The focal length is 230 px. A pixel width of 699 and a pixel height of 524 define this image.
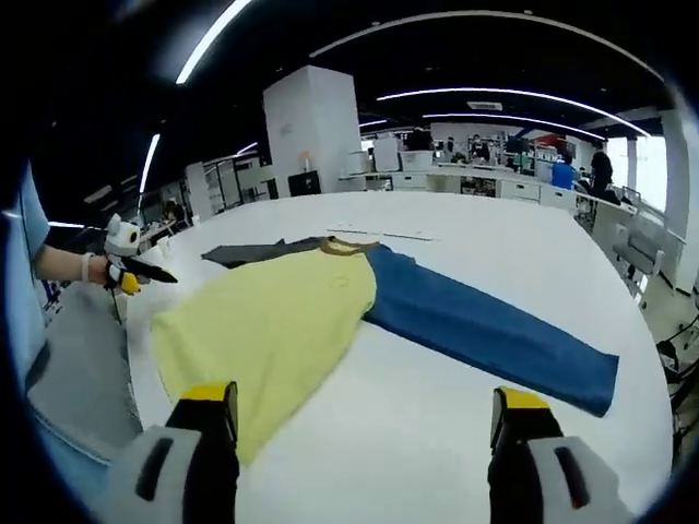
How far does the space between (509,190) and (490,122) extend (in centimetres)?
501.9

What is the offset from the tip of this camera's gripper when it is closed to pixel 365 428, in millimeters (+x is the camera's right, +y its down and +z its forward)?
(-9, 59, 24)

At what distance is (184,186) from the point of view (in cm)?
420.3

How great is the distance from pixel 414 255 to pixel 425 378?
26.1 centimetres

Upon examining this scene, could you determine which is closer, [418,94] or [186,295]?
[186,295]

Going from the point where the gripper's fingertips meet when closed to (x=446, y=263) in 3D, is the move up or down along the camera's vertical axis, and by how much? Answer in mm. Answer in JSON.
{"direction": "up", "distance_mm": 83}

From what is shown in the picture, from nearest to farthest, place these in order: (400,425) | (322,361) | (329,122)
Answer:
(400,425)
(322,361)
(329,122)

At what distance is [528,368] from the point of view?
0.542 ft

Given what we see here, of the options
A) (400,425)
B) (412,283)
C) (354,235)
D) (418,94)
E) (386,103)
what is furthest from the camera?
(386,103)

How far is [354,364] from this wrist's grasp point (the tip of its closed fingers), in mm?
91

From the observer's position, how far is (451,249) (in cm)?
41.6

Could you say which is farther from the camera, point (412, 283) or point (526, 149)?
point (526, 149)

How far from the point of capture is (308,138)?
8.169 feet

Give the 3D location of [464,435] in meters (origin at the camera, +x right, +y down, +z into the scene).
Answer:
(0.076, 0.115, 0.131)

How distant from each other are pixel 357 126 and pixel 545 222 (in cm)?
335.3

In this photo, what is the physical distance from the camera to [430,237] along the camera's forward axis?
478 mm

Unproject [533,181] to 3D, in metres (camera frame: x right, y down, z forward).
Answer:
(1.710, -0.987, 1.681)

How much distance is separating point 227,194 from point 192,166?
137.2 cm

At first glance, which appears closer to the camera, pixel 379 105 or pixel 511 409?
pixel 511 409

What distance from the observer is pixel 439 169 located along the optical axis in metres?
2.39

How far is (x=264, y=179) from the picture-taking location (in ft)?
11.41

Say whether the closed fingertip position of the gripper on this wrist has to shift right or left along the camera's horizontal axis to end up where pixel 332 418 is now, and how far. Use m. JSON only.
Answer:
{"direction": "left", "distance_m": 0.035}

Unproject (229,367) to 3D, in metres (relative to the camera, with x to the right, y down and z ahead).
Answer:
(-0.147, 0.097, 0.214)

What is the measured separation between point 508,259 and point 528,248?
0.09m

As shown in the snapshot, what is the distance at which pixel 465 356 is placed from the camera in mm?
198

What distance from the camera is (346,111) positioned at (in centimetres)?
272.1

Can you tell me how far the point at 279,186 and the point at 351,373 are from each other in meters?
3.48
